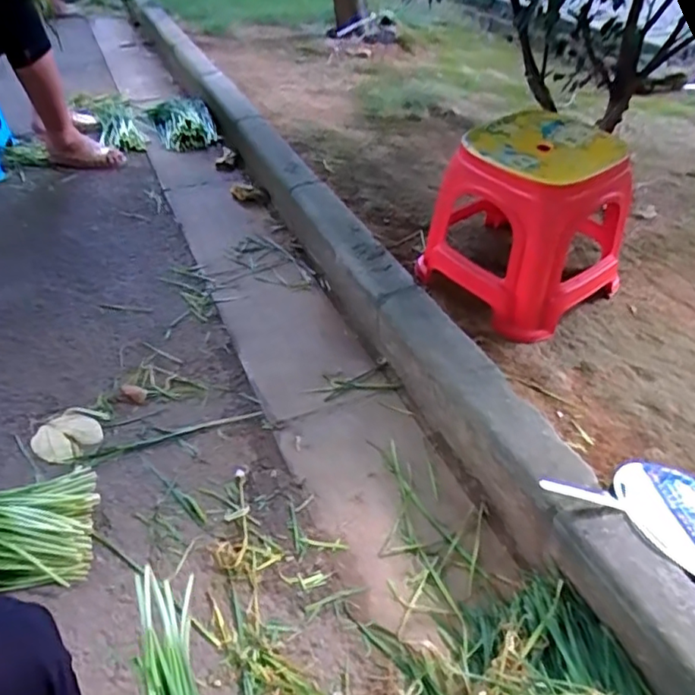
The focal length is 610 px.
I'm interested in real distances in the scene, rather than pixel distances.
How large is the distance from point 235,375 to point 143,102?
138.4cm

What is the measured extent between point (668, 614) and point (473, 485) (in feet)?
1.08

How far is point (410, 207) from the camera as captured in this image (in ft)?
4.73

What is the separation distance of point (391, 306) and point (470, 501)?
36.0cm

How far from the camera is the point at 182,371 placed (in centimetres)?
113.3

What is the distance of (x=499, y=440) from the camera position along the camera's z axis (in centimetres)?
84.3

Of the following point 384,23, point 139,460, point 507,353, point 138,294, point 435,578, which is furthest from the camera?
point 384,23

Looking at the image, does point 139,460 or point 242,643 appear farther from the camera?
point 139,460

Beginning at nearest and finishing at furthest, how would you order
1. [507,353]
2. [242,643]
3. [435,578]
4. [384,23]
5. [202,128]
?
1. [242,643]
2. [435,578]
3. [507,353]
4. [202,128]
5. [384,23]

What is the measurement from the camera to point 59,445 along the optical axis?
1001 mm

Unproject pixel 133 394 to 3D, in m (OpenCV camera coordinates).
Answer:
(-0.383, 0.085, 1.086)

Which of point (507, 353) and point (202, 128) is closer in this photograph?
point (507, 353)

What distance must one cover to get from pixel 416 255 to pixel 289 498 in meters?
0.66

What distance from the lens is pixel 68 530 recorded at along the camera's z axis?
0.83 metres

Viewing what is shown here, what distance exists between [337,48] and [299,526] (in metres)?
1.80

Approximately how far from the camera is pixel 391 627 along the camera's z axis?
2.541ft

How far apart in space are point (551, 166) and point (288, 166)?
68.5 cm

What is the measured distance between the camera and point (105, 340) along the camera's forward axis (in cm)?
122.1

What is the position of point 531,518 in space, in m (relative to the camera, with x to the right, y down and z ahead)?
(0.247, 0.230, 0.817)

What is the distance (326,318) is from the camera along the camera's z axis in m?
1.26

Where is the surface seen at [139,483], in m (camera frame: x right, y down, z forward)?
(-0.322, 0.211, 0.940)

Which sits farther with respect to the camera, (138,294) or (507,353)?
(138,294)

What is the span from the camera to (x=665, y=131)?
1.90 meters
